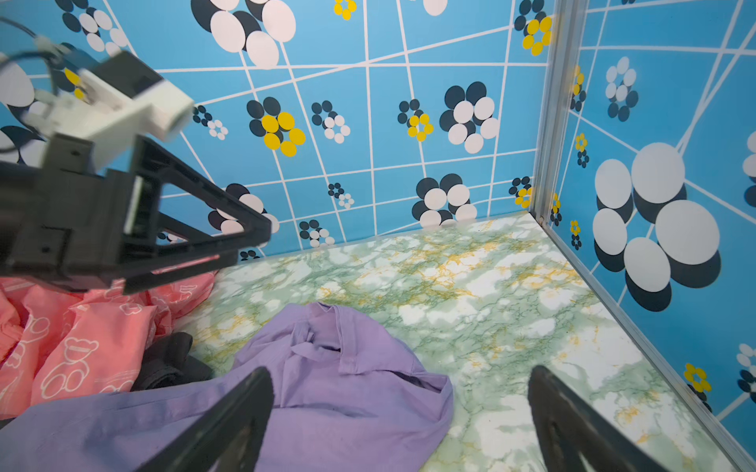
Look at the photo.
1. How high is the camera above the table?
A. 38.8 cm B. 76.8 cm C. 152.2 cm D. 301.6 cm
A
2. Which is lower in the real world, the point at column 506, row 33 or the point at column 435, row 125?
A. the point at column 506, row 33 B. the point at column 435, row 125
B
